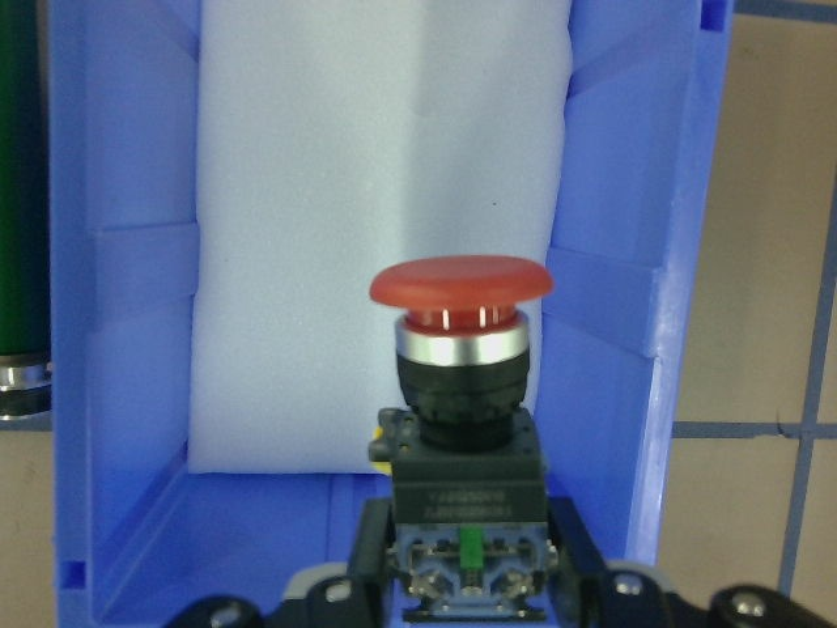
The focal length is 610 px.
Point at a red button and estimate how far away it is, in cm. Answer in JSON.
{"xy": [454, 293], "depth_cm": 13.0}
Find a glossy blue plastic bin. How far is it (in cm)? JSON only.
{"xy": [152, 537], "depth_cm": 24.8}
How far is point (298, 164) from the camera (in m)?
0.276
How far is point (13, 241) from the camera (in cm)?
23.7
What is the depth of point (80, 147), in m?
0.173
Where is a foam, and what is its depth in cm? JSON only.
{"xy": [375, 134], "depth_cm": 27.8}
